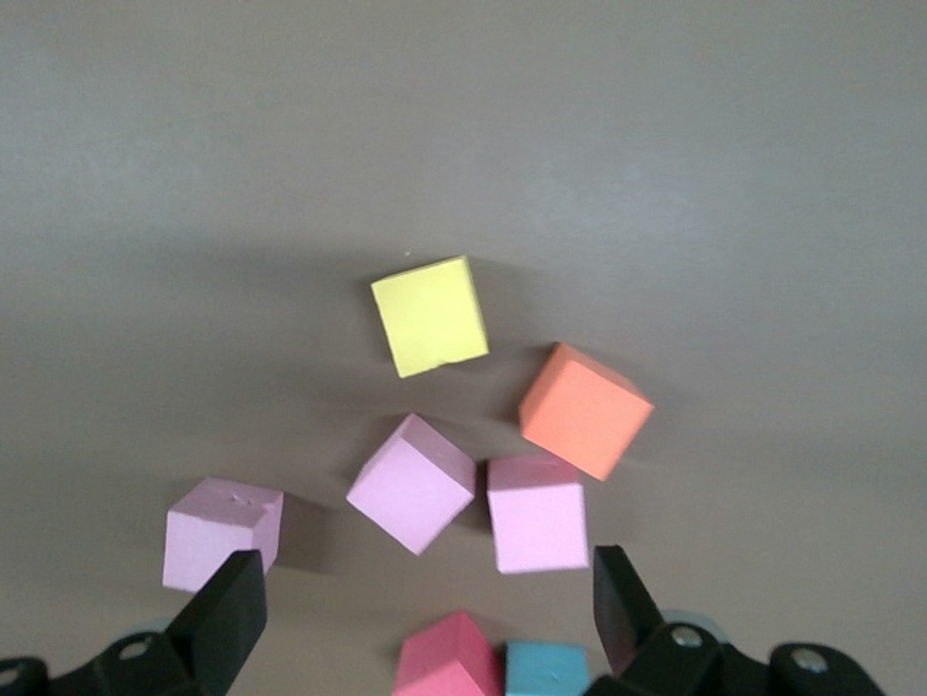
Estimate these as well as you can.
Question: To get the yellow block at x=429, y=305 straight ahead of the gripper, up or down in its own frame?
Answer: up

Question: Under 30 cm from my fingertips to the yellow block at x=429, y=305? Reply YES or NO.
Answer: YES

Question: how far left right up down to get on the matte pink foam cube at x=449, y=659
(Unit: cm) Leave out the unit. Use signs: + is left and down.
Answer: [+0.0, +19.1]

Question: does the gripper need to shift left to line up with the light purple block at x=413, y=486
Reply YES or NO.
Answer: YES

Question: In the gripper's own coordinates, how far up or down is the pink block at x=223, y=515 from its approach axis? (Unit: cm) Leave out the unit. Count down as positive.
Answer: +8.3

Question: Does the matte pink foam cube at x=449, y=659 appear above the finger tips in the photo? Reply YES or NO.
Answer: NO

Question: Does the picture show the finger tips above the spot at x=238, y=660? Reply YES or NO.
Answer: YES

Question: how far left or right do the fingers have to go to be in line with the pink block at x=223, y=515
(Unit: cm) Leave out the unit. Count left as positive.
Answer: +15.8

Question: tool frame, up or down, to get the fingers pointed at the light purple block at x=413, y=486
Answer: down

